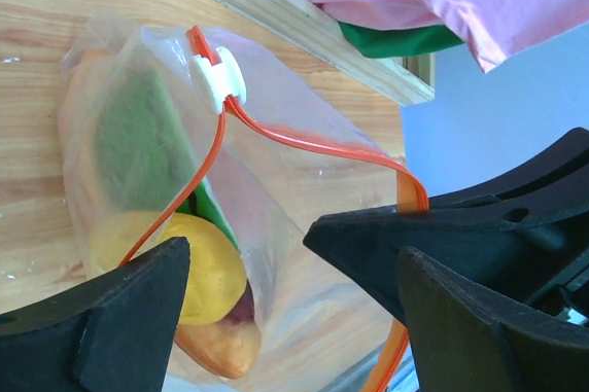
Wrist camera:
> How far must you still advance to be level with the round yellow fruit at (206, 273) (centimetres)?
3 centimetres
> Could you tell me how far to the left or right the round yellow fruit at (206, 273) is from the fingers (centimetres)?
left: 5 centimetres
